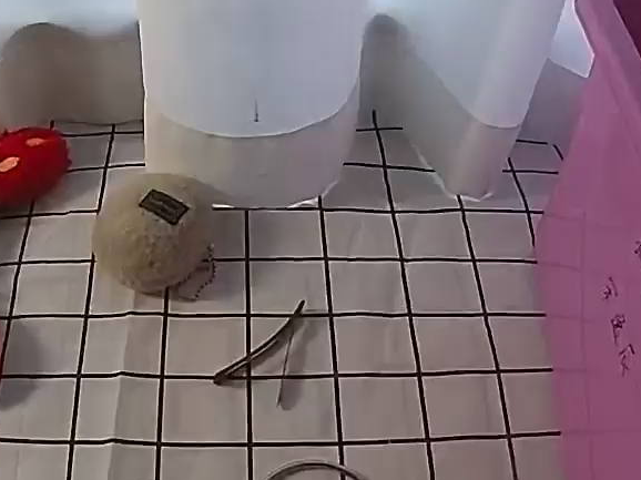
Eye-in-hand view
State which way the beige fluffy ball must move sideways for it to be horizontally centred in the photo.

right

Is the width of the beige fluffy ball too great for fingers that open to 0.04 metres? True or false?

True

